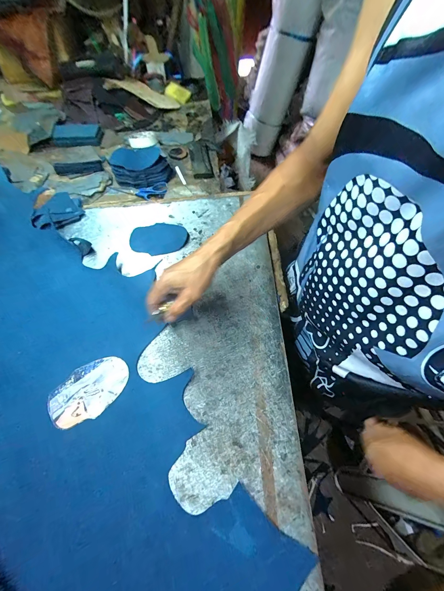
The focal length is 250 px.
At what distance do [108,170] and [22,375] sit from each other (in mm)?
559

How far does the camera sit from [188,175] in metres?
0.696

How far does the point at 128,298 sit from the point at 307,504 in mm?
445

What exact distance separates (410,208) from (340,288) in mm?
116

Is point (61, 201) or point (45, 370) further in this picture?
point (61, 201)

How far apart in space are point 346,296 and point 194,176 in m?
0.567

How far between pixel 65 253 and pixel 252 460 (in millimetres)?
546

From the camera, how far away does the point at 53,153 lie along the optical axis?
75.7 cm

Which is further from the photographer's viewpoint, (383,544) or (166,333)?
(383,544)

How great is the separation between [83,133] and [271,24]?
1.576 m

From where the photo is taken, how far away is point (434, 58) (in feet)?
0.509

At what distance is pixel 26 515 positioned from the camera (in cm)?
33.7

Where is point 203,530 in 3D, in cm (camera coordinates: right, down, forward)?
(-2.5, 31.4, 33.4)

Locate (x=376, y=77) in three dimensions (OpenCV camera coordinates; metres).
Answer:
(0.118, -0.167, 0.190)

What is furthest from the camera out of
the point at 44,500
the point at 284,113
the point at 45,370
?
the point at 284,113

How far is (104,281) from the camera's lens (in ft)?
1.704

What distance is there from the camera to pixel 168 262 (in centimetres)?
53.6

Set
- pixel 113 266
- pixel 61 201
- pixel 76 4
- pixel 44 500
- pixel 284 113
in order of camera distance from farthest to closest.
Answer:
pixel 284 113 > pixel 76 4 > pixel 61 201 > pixel 113 266 > pixel 44 500

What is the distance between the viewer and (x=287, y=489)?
0.349 meters

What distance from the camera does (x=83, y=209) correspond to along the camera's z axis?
0.598 m

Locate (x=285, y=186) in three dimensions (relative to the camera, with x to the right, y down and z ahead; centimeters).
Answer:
(9.5, -16.3, 37.4)

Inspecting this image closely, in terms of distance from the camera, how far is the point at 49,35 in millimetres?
799

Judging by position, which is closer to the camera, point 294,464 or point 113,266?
point 294,464
